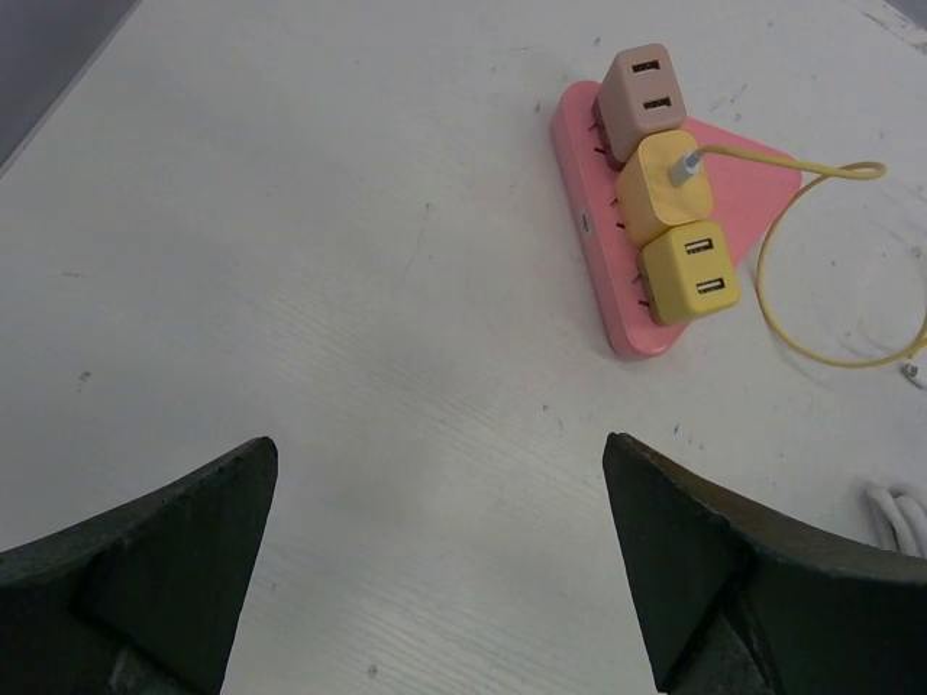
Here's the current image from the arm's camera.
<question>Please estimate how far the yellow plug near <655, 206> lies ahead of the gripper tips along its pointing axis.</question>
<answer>approx. 13.2 cm</answer>
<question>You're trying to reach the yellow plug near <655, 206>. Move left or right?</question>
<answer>right</answer>
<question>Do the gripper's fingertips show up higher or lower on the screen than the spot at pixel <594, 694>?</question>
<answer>higher</answer>
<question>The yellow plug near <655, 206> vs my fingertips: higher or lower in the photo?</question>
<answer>higher</answer>
